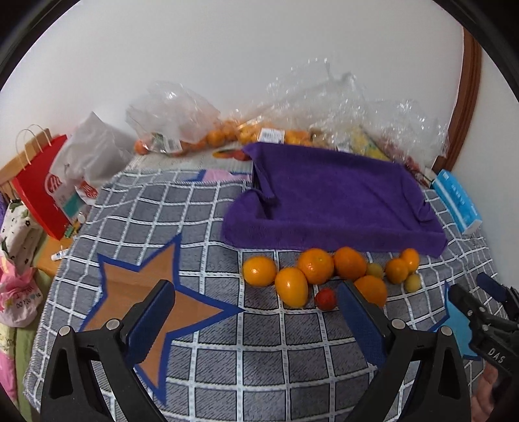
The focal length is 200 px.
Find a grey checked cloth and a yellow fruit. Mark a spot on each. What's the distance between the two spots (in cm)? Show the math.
Grey checked cloth: pixel (269, 362), depth ≈ 14.6 cm
Yellow fruit: pixel (291, 283), depth ≈ 18.3 cm
Difference in the image plane ≈ 6.9 cm
Depth difference = 18.3 − 14.6 = 3.7 cm
Distance = √(difference in the image plane² + depth difference²) = √(6.9² + 3.7²) = 7.8 cm
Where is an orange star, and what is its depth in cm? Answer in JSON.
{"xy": [126, 283], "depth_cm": 19.0}
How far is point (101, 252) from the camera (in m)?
0.210
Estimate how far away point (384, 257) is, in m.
0.233
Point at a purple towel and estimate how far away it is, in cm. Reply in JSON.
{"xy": [314, 197], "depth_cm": 30.1}
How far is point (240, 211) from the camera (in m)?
0.228
